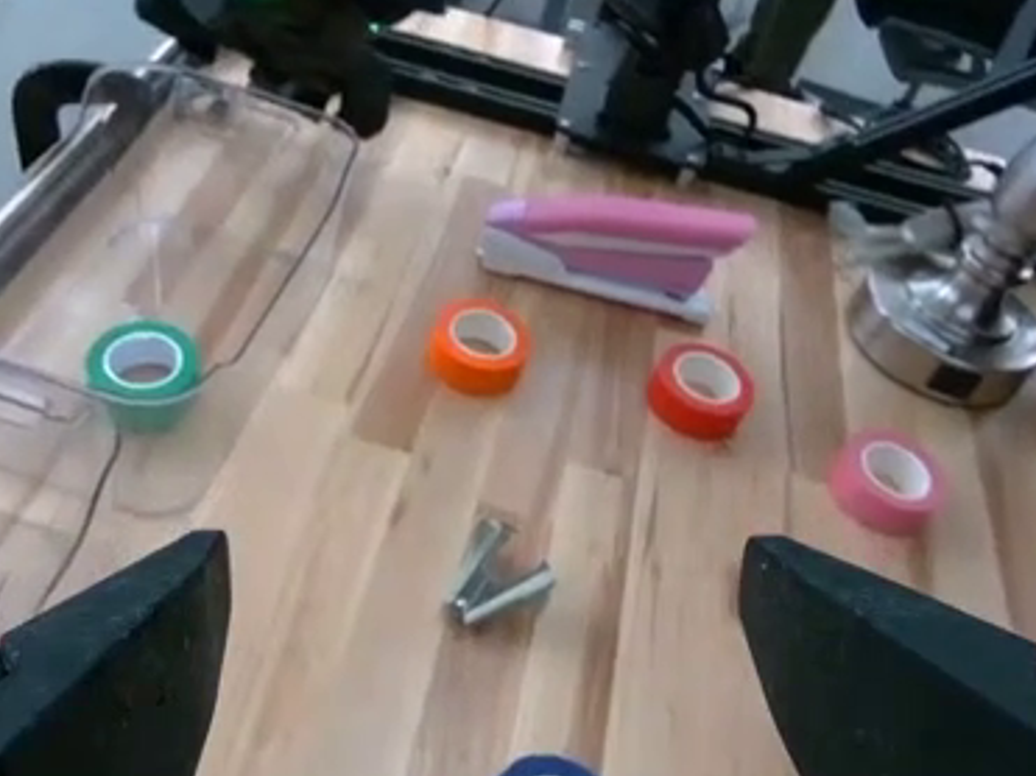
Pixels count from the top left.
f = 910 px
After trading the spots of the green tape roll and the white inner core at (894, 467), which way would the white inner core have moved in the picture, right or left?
Left.

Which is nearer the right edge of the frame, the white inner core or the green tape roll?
The white inner core.

